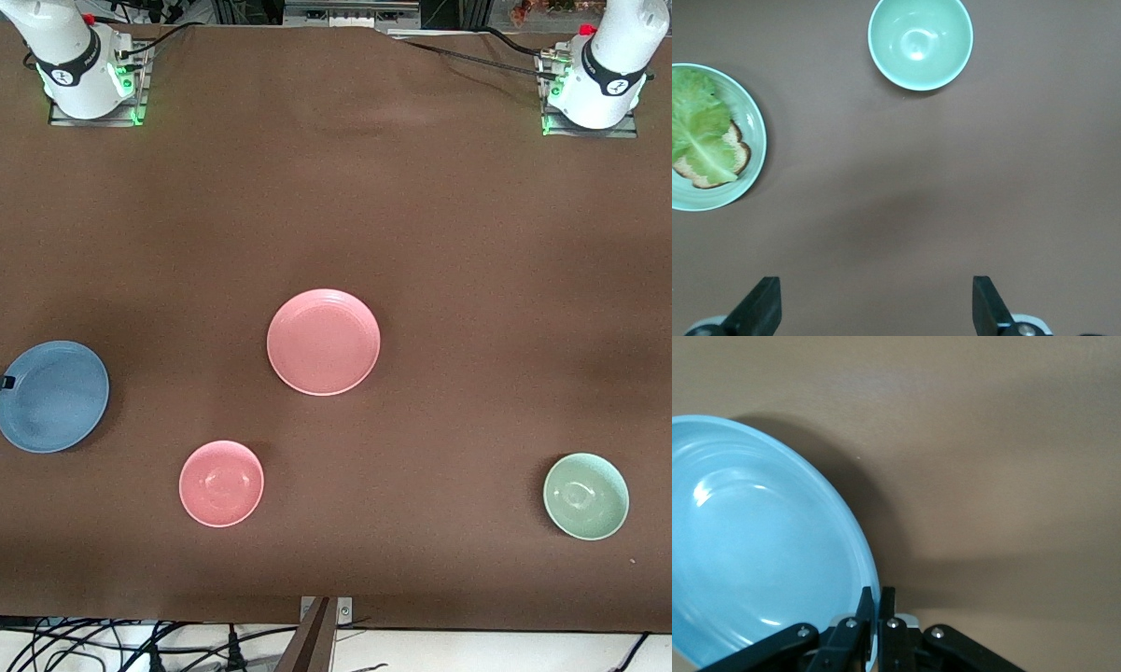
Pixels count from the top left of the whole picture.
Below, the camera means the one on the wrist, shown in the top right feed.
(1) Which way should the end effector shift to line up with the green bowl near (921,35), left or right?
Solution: Right
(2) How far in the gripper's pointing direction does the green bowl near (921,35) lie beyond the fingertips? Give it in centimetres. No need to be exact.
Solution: 31 centimetres
